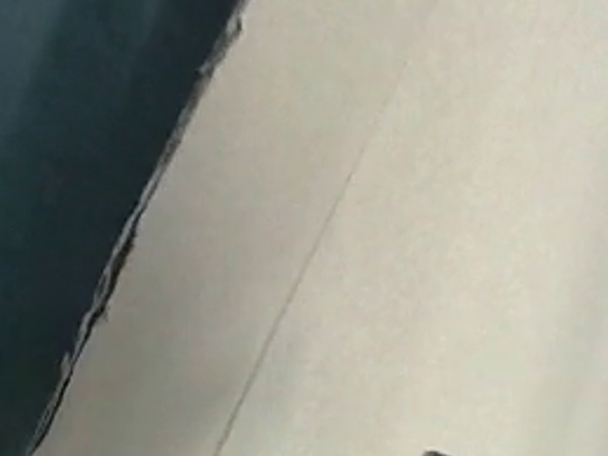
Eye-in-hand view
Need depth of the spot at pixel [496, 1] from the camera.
about 20.8 centimetres
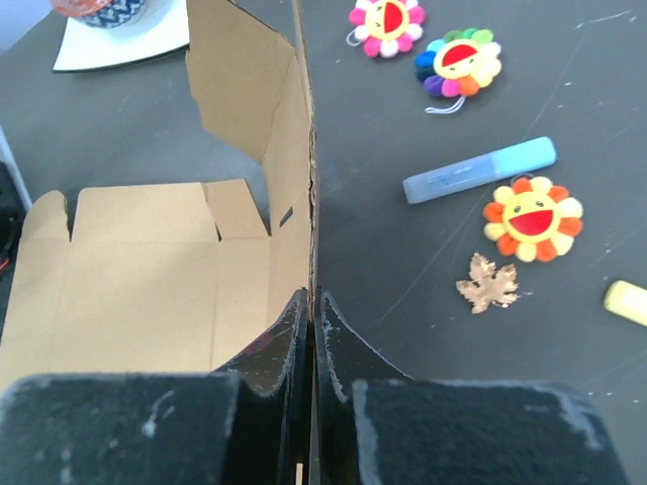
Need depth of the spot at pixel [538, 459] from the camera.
about 3.0 centimetres
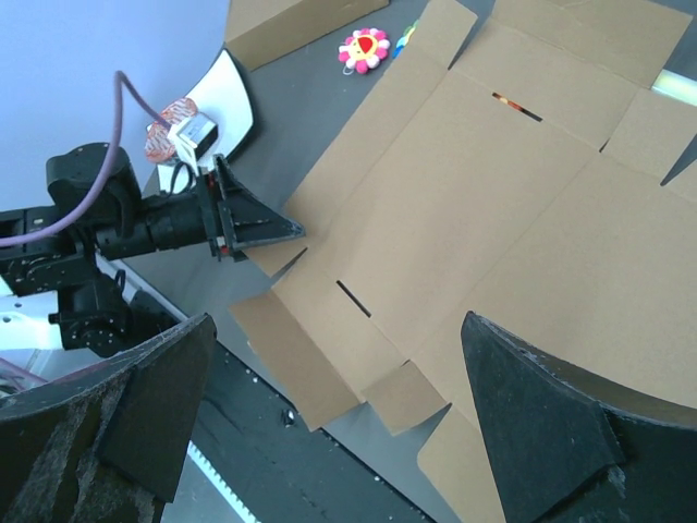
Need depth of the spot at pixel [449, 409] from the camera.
about 38.3 centimetres
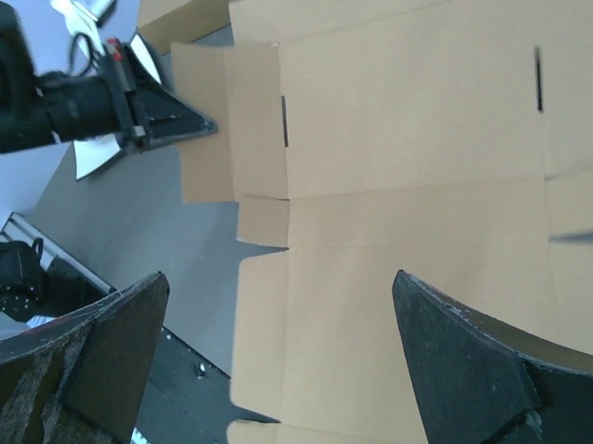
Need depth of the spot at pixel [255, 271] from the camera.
about 46.5 centimetres
